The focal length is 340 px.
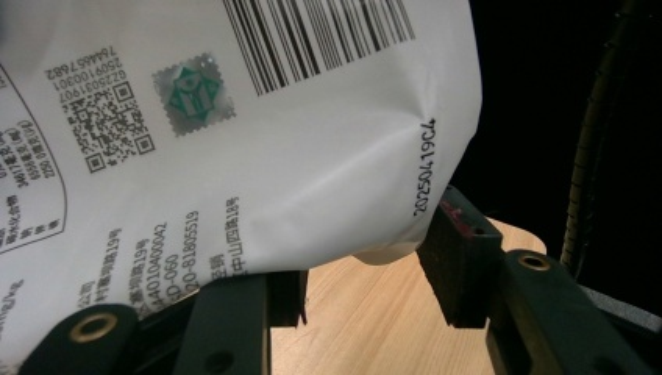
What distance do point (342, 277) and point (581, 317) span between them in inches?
8.95

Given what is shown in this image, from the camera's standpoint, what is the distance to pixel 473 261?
70mm

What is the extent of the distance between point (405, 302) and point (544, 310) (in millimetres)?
212

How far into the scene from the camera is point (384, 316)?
243 millimetres

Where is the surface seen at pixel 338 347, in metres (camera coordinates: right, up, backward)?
(0.004, -0.103, -0.218)

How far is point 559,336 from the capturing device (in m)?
0.050

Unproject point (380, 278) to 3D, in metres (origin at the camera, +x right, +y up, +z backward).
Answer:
(0.040, -0.074, -0.275)

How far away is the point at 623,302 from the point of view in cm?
97.5

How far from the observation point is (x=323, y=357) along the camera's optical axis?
0.211 meters

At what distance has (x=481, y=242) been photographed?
0.069 meters

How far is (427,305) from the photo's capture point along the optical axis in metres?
0.254

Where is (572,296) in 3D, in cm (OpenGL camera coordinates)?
(4.2, -1.9, -5.8)

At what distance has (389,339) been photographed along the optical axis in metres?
0.226

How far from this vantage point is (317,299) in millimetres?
251
